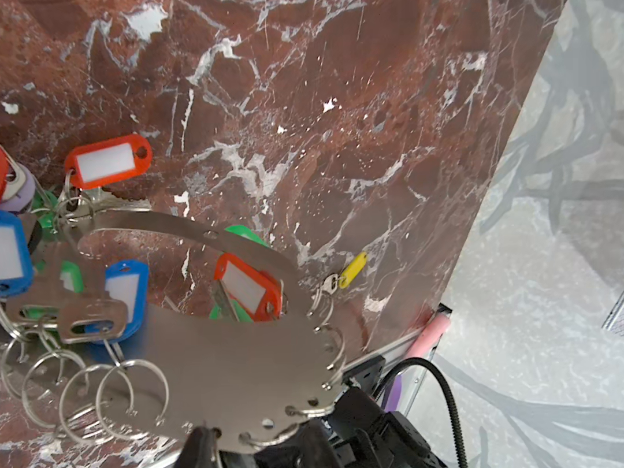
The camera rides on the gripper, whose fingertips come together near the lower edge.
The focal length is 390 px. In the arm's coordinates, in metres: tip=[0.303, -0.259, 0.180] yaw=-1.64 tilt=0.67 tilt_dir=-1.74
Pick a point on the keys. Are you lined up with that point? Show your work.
Keys: pixel (349, 271)
Where the gripper would land if lowered straight down: (58, 197)
Error right in the picture ≈ 0.265 m
Error up in the picture ≈ -0.164 m
Picture right, in the arm's axes = (cos(yaw), sin(yaw)) = (cos(-1.64), sin(-1.64)) = (-0.069, -0.998)
Picture up, in the arm's axes = (-sin(yaw), cos(yaw)) = (0.998, -0.069)
Move = error right × picture right + error up × picture up = 0.265 × (-0.069, -0.998) + (-0.164) × (0.998, -0.069) = (-0.182, -0.253) m
Goal = tip + move = (0.303, -0.259) + (-0.182, -0.253) = (0.121, -0.512) m
Distance to move = √((-0.182)² + (-0.253)²) = 0.312 m
Lined up (within 0.02 m)? 0.312 ≥ 0.02, so no
